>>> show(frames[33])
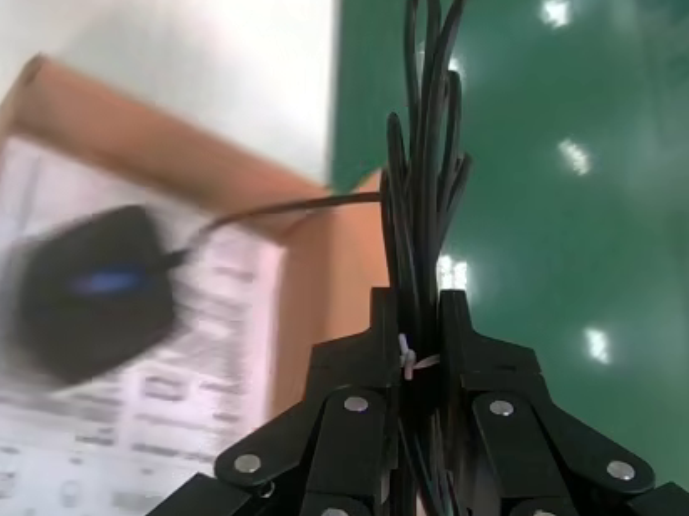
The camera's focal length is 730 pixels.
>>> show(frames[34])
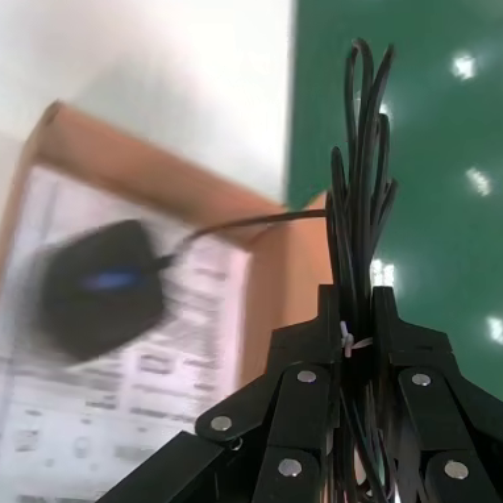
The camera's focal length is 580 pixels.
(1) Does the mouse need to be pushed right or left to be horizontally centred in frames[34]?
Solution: right
